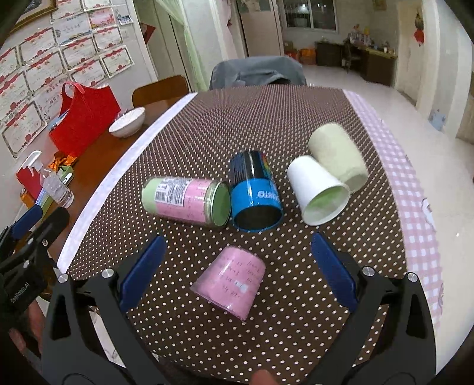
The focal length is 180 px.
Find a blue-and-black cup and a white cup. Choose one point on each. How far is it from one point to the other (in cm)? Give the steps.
Blue-and-black cup: pixel (255, 203), depth ≈ 21.1 cm
White cup: pixel (316, 189), depth ≈ 20.6 cm
Difference across the image ≈ 7.6 cm
Depth difference = 21.1 − 20.6 = 0.5 cm
Distance = √(difference across the image² + depth difference²) = √(7.6² + 0.5²) = 7.6 cm
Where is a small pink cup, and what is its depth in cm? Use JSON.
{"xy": [229, 284], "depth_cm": 15.8}
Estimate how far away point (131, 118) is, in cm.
63.0
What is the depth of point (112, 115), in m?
0.79
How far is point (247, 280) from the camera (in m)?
0.17
